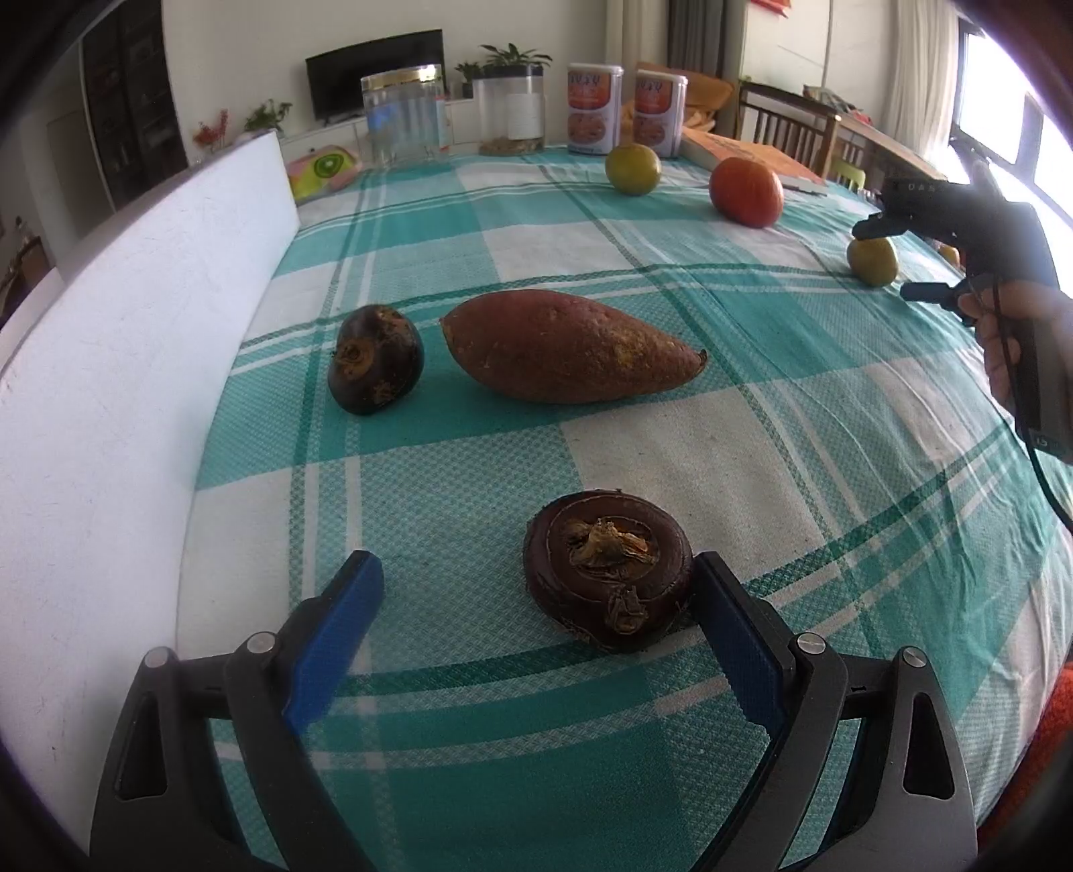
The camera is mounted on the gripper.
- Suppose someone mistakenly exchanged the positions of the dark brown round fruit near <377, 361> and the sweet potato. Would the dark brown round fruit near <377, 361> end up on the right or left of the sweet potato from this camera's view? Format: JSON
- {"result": "right"}
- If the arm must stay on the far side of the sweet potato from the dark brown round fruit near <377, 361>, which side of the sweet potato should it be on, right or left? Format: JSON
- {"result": "right"}
